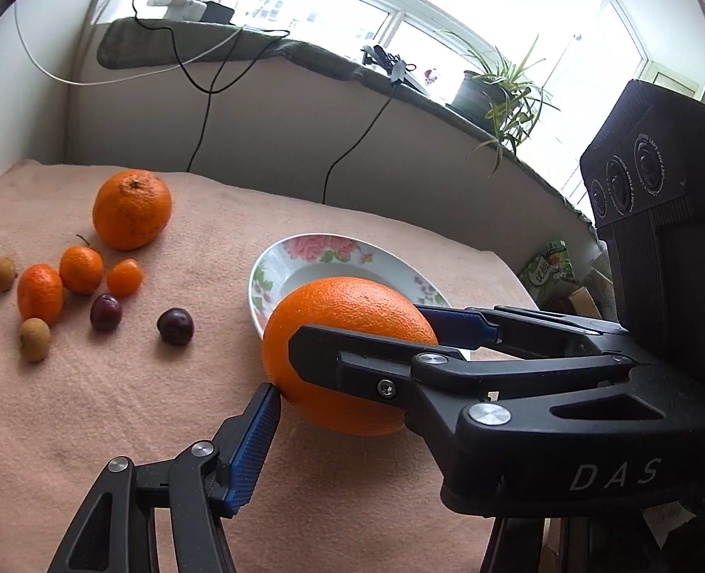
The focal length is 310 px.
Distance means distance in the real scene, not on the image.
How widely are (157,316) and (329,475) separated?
15.0 centimetres

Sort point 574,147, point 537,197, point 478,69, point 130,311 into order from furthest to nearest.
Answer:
point 574,147 > point 478,69 > point 537,197 > point 130,311

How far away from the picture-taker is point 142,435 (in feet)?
0.39

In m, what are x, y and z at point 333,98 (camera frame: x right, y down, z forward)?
(-0.031, -0.294, 0.414)

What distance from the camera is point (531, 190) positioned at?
642 millimetres

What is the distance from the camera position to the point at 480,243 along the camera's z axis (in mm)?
735

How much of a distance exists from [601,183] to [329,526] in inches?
8.33

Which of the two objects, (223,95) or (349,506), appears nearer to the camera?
(349,506)

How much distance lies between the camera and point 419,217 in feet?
2.04

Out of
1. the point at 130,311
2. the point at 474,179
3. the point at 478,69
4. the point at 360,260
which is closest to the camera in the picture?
the point at 130,311

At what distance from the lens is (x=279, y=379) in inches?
4.27

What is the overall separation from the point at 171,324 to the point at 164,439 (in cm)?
6.9

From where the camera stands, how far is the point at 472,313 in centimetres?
13.8

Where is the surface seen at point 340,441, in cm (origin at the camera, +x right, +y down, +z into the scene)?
(-0.8, 9.3, 16.8)

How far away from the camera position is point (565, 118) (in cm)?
127.4

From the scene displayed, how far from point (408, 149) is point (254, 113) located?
272 mm

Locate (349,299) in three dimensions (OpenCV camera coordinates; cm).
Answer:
(-0.1, 0.5, 11.1)

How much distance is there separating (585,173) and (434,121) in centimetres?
44.8

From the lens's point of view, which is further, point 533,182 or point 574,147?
point 574,147

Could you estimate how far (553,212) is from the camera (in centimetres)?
71.5

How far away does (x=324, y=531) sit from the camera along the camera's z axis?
0.12 m

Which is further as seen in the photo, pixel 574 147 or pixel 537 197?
pixel 574 147

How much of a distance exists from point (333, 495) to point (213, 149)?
47.7 centimetres
